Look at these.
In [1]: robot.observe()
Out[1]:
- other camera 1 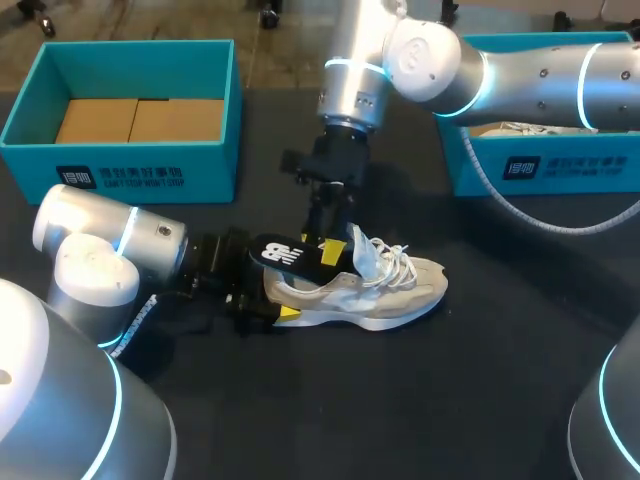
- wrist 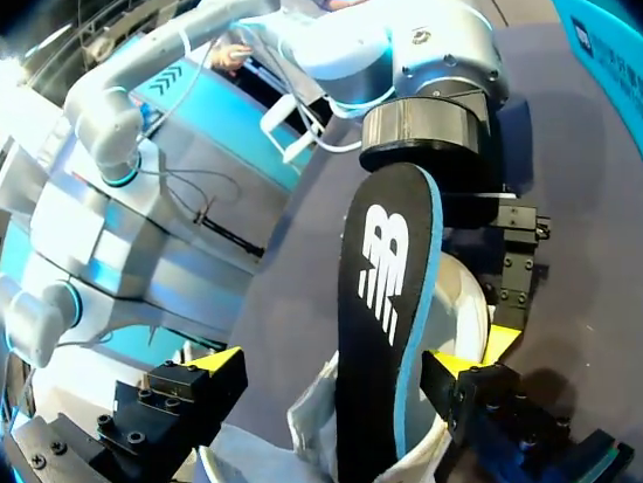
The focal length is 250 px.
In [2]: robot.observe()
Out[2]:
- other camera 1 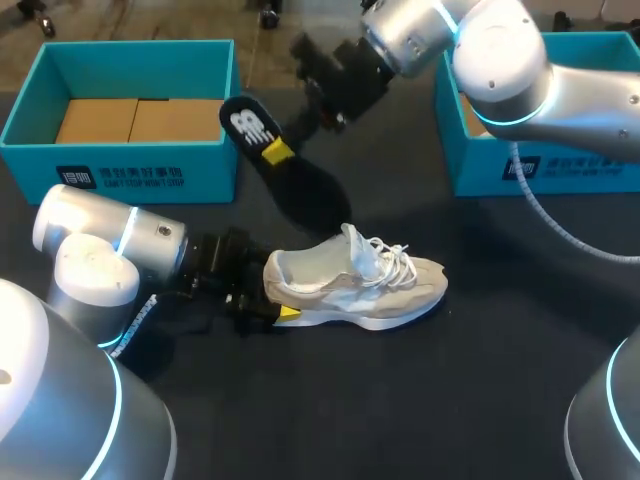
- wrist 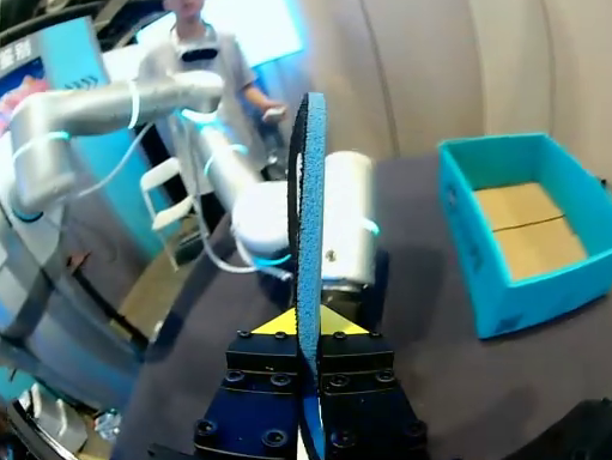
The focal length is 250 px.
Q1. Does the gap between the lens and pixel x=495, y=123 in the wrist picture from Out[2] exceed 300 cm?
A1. no

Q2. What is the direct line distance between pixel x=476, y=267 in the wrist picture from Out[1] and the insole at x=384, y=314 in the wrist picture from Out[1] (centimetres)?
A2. About 13.6 cm, straight-line.

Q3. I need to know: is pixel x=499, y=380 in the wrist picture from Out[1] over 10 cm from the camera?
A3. no

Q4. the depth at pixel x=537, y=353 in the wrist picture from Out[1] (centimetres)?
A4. About 11.2 cm.

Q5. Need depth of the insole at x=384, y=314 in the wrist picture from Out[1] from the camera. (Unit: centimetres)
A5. Estimated at 10.3 cm.

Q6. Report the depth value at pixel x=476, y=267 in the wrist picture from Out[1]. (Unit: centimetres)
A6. It's roughly 18.5 cm from the lens.

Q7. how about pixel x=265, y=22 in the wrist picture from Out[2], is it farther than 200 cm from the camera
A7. no

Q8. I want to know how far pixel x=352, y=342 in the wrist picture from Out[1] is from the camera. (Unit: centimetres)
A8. Estimated at 12.3 cm.

